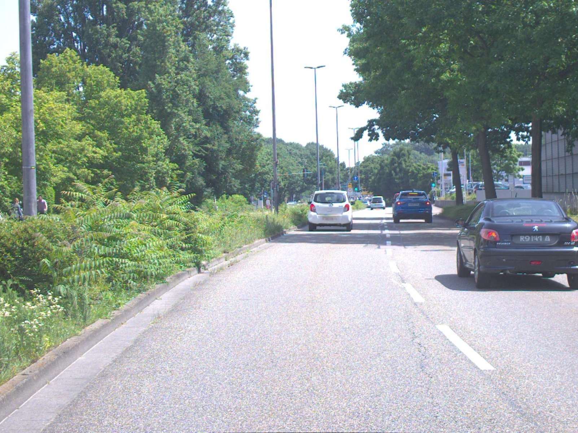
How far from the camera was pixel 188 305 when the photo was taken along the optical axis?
1669 centimetres

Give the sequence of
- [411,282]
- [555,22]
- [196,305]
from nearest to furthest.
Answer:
[196,305] < [411,282] < [555,22]

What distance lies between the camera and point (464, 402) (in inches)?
353

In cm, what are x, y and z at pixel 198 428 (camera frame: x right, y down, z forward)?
(-58, 136, 800)

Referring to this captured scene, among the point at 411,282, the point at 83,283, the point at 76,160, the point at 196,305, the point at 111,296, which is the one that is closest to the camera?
the point at 83,283

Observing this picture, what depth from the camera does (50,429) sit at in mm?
8055

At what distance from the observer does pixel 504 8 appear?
38.5m

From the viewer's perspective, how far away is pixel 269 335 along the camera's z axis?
13.1 meters

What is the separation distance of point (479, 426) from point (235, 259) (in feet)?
59.9

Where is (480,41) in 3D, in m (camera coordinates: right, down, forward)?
(5.92, -5.39, 38.18)

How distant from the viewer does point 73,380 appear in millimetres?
10079

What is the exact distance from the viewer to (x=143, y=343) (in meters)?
12.5

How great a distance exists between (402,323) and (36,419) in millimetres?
6433

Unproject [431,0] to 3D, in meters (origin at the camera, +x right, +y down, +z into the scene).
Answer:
(4.24, -6.37, 36.69)

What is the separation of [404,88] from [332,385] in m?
43.4

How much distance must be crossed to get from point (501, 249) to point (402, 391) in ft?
27.4

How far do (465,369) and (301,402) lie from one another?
2.19 metres

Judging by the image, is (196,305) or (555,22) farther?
(555,22)

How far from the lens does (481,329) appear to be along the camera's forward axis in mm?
13597

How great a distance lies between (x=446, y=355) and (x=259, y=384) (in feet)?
7.96

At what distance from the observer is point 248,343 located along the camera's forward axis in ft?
41.0

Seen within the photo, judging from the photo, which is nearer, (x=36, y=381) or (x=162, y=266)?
(x=36, y=381)

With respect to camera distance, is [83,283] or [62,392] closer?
[62,392]
